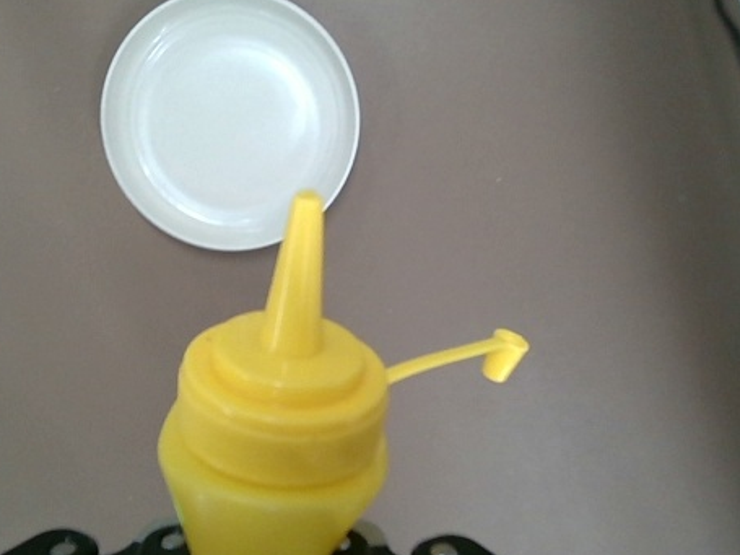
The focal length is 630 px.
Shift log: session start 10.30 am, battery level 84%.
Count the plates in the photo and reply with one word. One
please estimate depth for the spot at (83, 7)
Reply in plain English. The camera is separated from the spot at (83, 7) by 470 millimeters.
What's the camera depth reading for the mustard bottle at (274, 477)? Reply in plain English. The scene depth at the mustard bottle at (274, 477) is 99 millimeters.
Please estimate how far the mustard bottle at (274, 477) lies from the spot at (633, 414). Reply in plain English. The mustard bottle at (274, 477) and the spot at (633, 414) sit about 557 millimeters from each other.
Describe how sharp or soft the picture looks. The picture looks slightly soft and grainy, though the main shapes are clear.
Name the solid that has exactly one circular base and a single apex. A cone
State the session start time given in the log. The session started at 10.30 am.
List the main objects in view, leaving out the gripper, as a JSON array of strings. ["yellow squeeze bottle", "white plate"]
